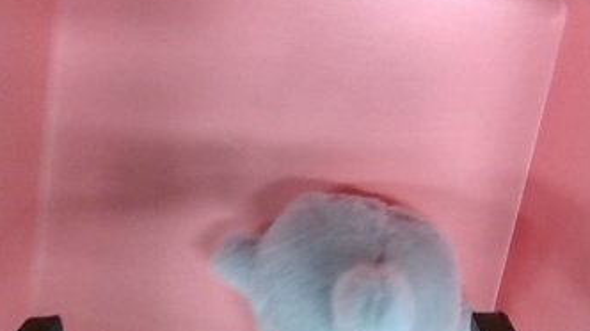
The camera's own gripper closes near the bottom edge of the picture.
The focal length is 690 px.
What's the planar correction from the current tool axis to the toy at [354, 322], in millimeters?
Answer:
Right by 27 millimeters / down by 43 millimeters.
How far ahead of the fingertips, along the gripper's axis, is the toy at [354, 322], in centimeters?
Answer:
8.8 centimeters.
